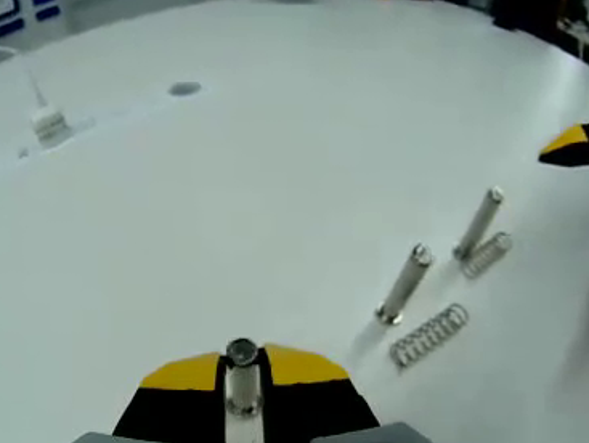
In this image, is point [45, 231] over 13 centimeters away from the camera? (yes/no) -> yes
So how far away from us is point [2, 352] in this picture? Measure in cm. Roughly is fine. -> 14
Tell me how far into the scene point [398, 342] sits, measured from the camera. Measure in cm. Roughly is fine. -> 18
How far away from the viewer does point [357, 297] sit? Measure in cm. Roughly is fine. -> 20
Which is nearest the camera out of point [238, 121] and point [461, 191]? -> point [461, 191]
